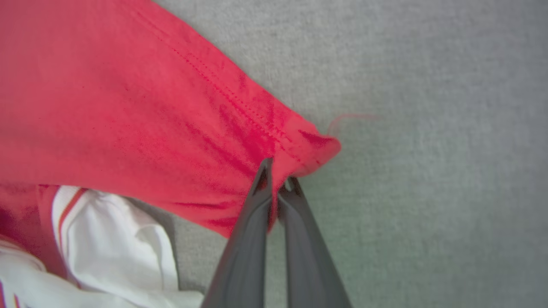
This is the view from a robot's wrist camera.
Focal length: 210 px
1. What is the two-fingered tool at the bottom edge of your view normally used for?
It is used for gripping and picking up objects.
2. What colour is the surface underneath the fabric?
The surface is grey.
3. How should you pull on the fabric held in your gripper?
Gently, keeping a firm grip.
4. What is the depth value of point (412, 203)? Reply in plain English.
Looking through the camera, point (412, 203) is about 103 mm away.
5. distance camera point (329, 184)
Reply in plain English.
Measured from the camera, point (329, 184) is 109 mm away.
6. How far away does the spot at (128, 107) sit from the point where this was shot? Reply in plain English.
Relative to the camera, the spot at (128, 107) sits at a depth of 122 mm.
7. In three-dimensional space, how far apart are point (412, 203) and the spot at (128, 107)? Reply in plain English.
A straight line from point (412, 203) to the spot at (128, 107) would be 165 mm long.
